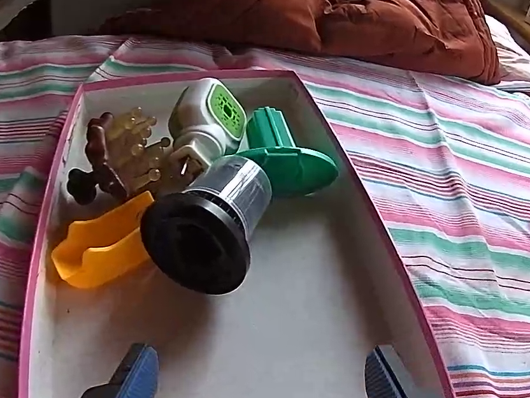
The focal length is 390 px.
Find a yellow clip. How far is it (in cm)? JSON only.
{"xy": [98, 250], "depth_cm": 18.4}
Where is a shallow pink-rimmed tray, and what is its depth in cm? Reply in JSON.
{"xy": [261, 395], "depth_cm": 17.7}
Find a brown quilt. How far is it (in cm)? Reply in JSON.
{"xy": [399, 3], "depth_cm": 41.6}
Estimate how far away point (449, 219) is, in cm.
27.7
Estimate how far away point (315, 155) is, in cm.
23.5
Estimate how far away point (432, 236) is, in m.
0.258
